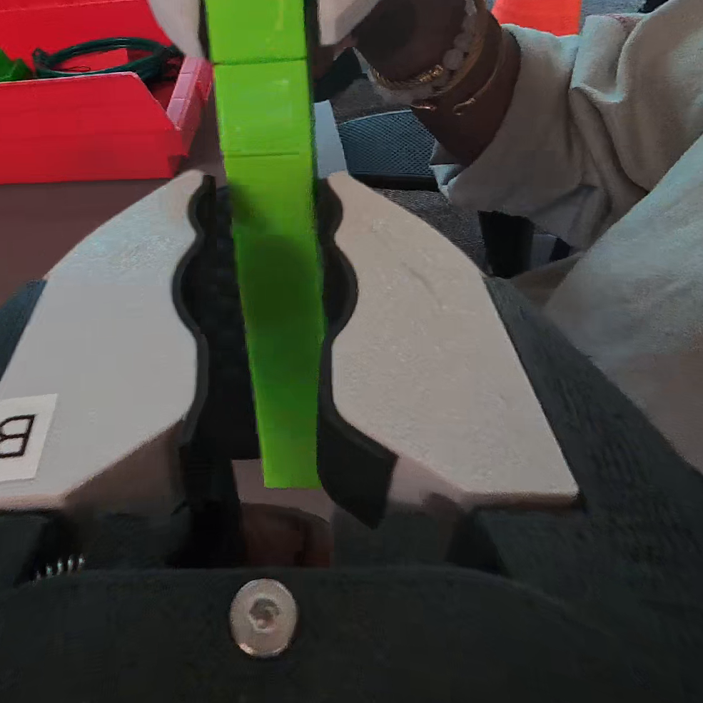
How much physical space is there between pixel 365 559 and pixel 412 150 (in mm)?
332

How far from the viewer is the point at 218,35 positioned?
102 mm

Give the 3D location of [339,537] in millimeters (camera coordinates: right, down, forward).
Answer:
(-9, 78, 285)

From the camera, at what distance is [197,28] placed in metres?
0.103

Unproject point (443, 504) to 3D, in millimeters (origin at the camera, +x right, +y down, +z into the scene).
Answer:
(9, 15, 70)

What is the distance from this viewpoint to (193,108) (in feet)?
1.250

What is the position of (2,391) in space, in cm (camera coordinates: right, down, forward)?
(-4.6, 0.5, 7.2)

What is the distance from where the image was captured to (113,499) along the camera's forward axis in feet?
0.218

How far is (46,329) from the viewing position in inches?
3.16

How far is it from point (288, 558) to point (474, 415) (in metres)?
0.224

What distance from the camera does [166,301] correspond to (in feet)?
0.283

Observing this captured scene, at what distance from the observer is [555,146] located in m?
0.345

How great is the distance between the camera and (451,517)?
0.070 m

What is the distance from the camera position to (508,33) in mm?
307
